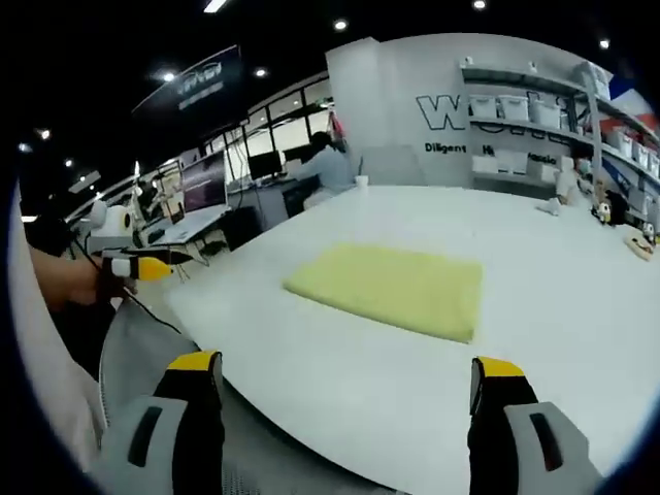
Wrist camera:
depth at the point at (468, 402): 17.6 centimeters
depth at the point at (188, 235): 58.2 centimeters
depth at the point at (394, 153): 133.7 centimeters
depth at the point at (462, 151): 211.1 centimeters
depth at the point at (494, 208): 67.9 centimeters
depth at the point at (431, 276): 39.6 centimeters
